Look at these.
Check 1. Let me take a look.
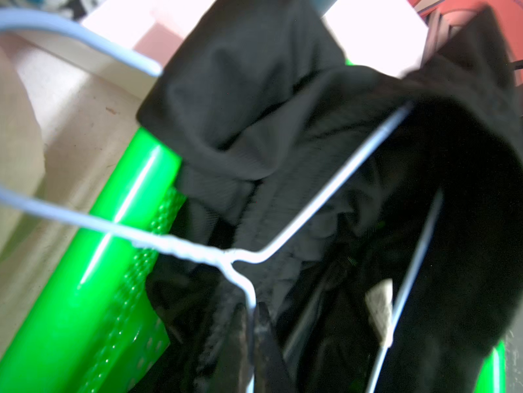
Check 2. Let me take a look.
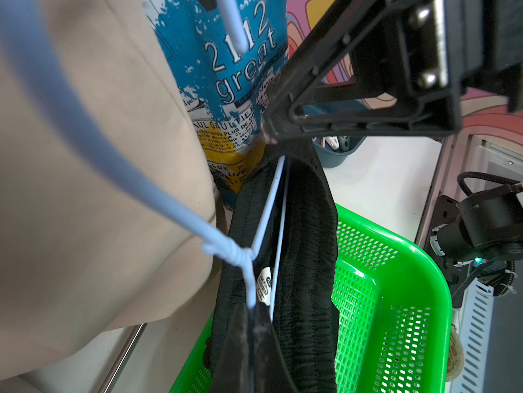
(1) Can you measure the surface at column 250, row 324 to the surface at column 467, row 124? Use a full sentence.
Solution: The 3D distance between the surface at column 250, row 324 and the surface at column 467, row 124 comes to 70.7 centimeters.
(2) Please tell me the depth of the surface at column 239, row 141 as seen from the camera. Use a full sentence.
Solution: The scene depth at the surface at column 239, row 141 is 22.3 centimeters.
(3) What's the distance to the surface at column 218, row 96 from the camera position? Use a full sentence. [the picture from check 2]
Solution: The surface at column 218, row 96 is at a depth of 17.9 centimeters.
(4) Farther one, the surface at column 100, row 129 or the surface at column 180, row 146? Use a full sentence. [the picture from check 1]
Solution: Of the pair the surface at column 100, row 129 and the surface at column 180, row 146, the one farther out is the surface at column 100, row 129.
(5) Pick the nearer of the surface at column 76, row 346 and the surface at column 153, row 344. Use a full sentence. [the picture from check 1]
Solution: In the comparison between the surface at column 76, row 346 and the surface at column 153, row 344, the closer to the camera is the surface at column 76, row 346.
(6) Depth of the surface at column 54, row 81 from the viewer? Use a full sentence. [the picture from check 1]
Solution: Relative to the camera, the surface at column 54, row 81 sits at a depth of 14.1 centimeters.
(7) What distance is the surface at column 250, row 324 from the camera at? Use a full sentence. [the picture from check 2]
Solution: In camera coordinates, the surface at column 250, row 324 has a depth of 8.3 centimeters.
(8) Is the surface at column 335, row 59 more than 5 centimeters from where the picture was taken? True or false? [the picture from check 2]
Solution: True
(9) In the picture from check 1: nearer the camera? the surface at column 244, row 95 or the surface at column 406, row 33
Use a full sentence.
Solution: Of the two, the surface at column 244, row 95 and the surface at column 406, row 33, the one nearest the camera is the surface at column 244, row 95.
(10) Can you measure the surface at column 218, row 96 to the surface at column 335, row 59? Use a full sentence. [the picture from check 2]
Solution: The distance of the surface at column 218, row 96 from the surface at column 335, row 59 is about 10.5 centimeters.
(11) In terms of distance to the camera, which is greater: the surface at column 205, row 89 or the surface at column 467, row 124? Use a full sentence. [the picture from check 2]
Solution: Ranking the surface at column 205, row 89 and the surface at column 467, row 124 by depth, the farther comes out as the surface at column 467, row 124.
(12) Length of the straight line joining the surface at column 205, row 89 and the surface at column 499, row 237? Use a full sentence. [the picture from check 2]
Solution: The surface at column 205, row 89 and the surface at column 499, row 237 are 41.2 centimeters apart.
